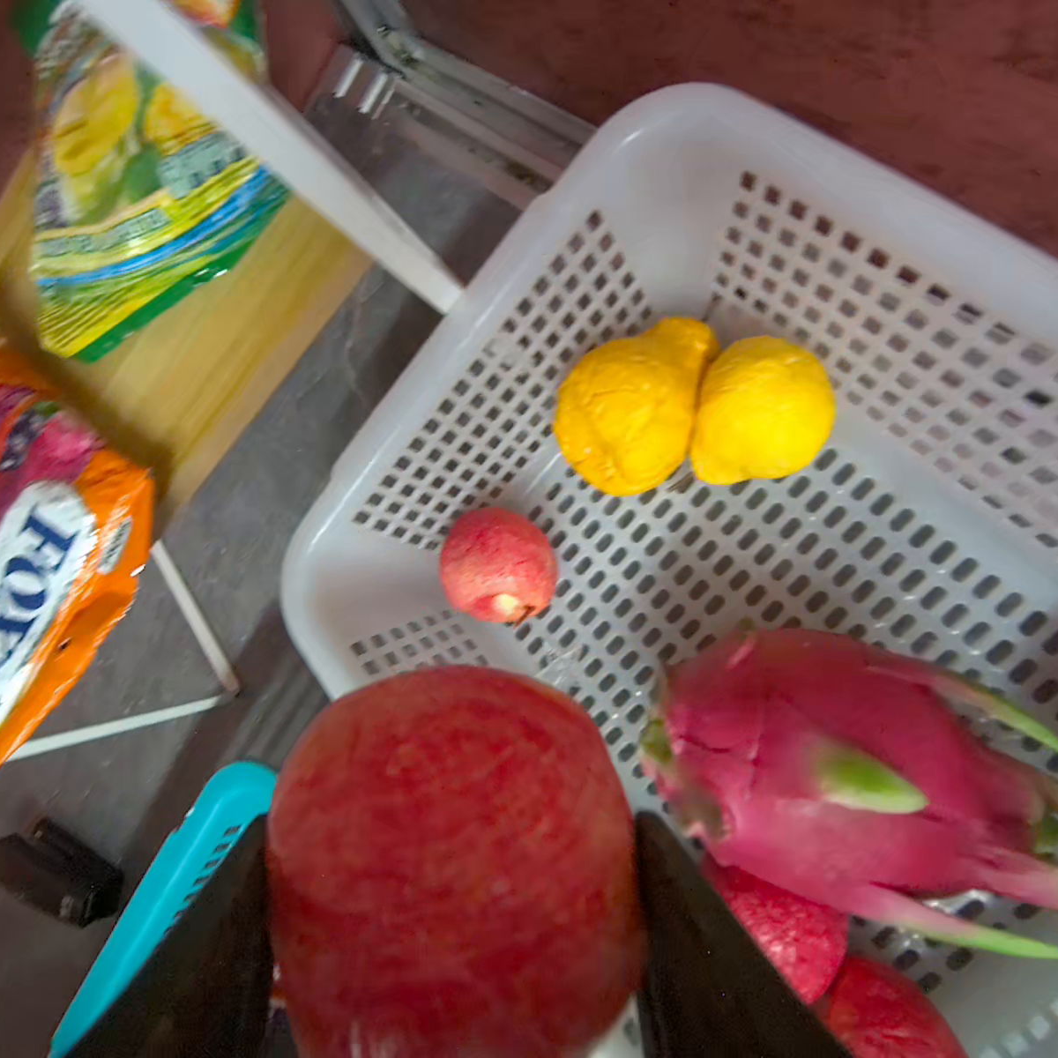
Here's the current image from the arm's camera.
which direction does the dragon fruit at column 836, row 787 need to be dragged to reach the white basket at column 1035, row 519, right or left? Right.
The red apple at column 495, row 560 is where the dragon fruit at column 836, row 787 has to end up. Which way does it move, left or right? Left.
If a person carried the dragon fruit at column 836, row 787 to the red apple at column 495, row 560, would they be moving it farther from the camera or closer to the camera? Farther.
Considering only the image's vertical axis, to reach the white basket at column 1035, row 519, which way does the dragon fruit at column 836, row 787 need to move? Up.
